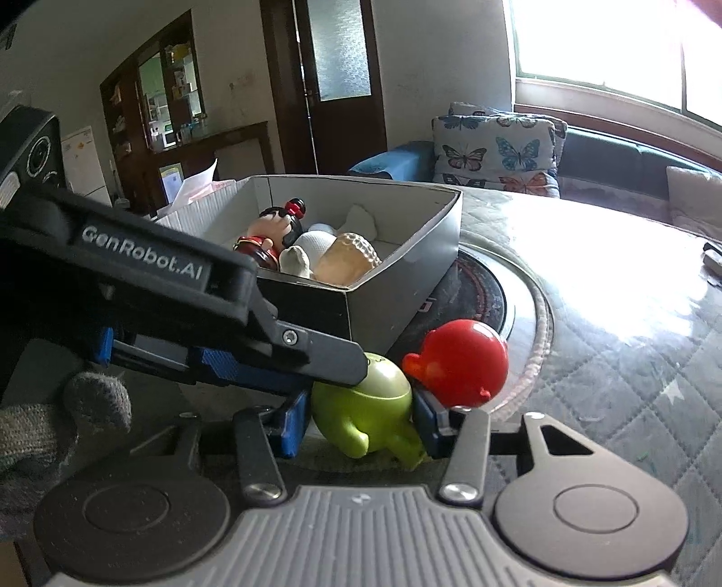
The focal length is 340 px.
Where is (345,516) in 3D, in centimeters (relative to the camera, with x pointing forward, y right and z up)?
(4.9, -0.3, -3.3)

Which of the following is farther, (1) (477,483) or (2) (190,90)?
(2) (190,90)

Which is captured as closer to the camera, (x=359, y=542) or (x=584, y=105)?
(x=359, y=542)

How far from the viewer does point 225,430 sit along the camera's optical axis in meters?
0.091

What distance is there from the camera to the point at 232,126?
221.6 cm

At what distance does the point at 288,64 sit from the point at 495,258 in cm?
245.2

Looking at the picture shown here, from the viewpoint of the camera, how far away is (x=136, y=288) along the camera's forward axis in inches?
2.68

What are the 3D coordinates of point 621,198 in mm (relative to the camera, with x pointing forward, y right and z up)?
(1231, 1299, 581)

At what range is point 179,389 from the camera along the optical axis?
0.212 m

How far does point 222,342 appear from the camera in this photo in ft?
0.315

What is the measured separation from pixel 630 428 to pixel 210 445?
0.678ft

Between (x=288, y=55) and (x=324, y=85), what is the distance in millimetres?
382

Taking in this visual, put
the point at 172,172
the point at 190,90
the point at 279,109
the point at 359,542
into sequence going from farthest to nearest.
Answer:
1. the point at 172,172
2. the point at 190,90
3. the point at 279,109
4. the point at 359,542

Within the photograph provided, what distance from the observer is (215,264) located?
0.080 meters

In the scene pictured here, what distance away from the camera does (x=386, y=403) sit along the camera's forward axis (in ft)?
0.453

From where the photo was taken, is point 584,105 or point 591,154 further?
point 584,105

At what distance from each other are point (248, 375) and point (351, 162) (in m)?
2.388

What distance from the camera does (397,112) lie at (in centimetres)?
172.0

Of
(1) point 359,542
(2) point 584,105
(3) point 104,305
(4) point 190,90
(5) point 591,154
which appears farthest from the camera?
(4) point 190,90

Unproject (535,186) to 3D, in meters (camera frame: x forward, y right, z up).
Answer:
(1.227, 0.749, 0.551)

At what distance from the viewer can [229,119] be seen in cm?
218.8

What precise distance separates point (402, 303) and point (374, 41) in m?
2.044

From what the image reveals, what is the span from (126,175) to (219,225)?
4473 millimetres
